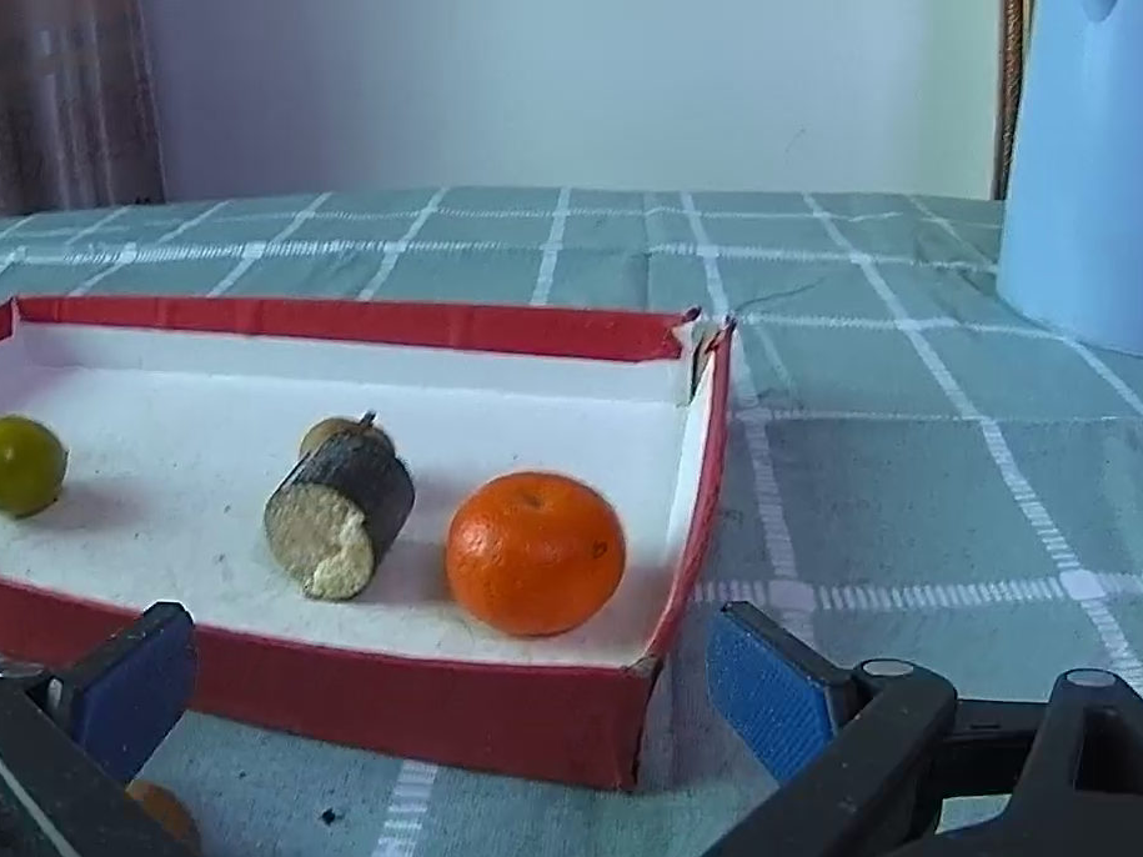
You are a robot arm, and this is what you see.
1. When pixel columns are numbered from the left, which object has the smaller column index, the orange at pixel <536, 555> or the dark cut cylinder at pixel <335, 516>?
the dark cut cylinder
2. If the light-blue jug at pixel <1139, 104> were pushed sideways toward the image's middle, would it go left or right?
left
3. Someone named the side of the orange at pixel <536, 555> that the light-blue jug at pixel <1139, 104> is on and got it wrong. Which side did they name, left or right?
left
4. Would a student be correct in claiming the camera is closer to the light-blue jug at pixel <1139, 104> than to the orange at pixel <536, 555>?
no
5. Would taping a card over the left half of the image leave the dark cut cylinder at pixel <335, 516> mostly uncovered?
no
